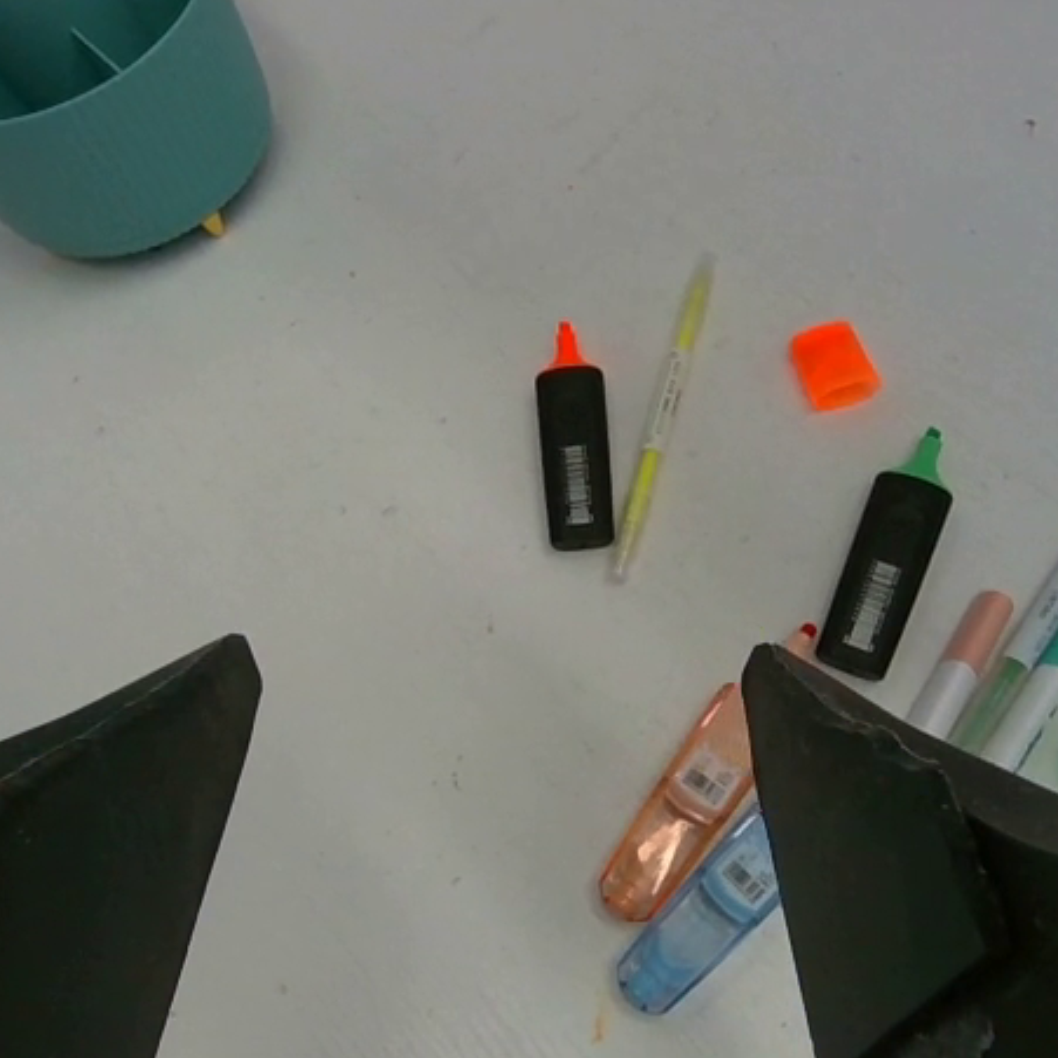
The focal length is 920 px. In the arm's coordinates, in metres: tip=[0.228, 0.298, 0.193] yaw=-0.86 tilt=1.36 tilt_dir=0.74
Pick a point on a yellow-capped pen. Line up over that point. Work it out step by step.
Yellow-capped pen: pixel (693, 310)
Where the gripper would land: (588, 852)
Error right in the image ≈ 0.049 m
Error up in the image ≈ 0.214 m
Image right, in the arm's axes = (cos(yaw), sin(yaw)) = (cos(-0.86), sin(-0.86)) = (0.652, -0.758)
Image up, in the arm's axes = (-sin(yaw), cos(yaw)) = (0.758, 0.652)
Move = error right × image right + error up × image up = 0.049 × (0.652, -0.758) + 0.214 × (0.758, 0.652) = (0.194, 0.102) m
Target = tip + move = (0.228, 0.298) + (0.194, 0.102) = (0.422, 0.400) m
Distance to move = √(0.194² + 0.102²) = 0.219 m
Already lined up (within 0.02 m)? 0.219 ≥ 0.02, so no
